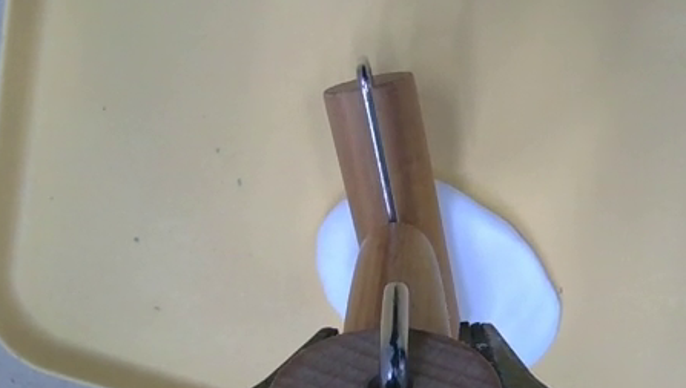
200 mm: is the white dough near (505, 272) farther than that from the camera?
Yes.
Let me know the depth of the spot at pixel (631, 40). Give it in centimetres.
22.3 cm.
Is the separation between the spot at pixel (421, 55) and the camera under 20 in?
Yes.
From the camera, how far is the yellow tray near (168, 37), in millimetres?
258 mm.
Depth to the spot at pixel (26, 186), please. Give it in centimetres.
28.5 cm.
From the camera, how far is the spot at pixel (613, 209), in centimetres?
23.7 cm.
